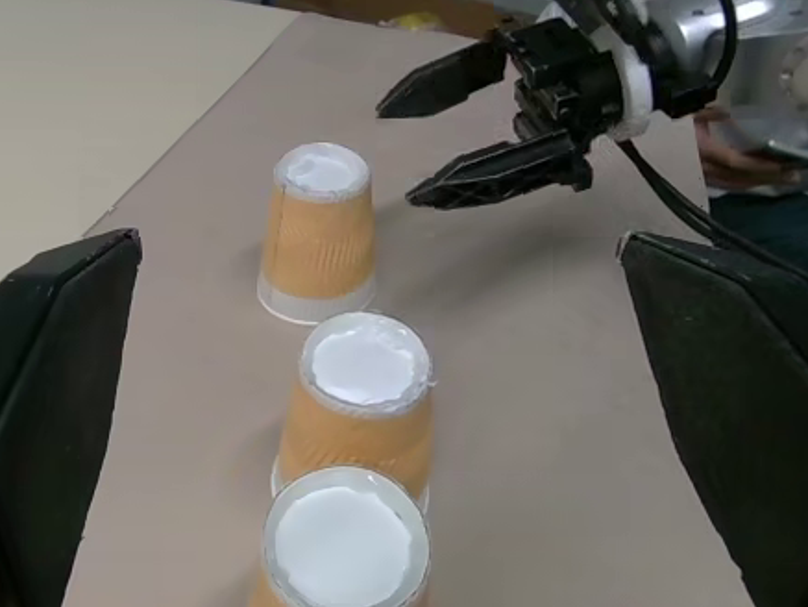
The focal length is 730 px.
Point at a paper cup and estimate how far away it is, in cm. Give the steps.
Location: (318, 245)
Endpoints: (267, 233), (372, 233)
Size in pixels = 372 - 267 = 105 px
Physical size ≈ 5.7 cm
Distance = focal length * physical size / size in pixels = 730 * 5.7 / 105 = 39.6 cm
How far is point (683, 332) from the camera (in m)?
0.088
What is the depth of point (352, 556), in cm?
22.1
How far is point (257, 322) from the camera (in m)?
0.408
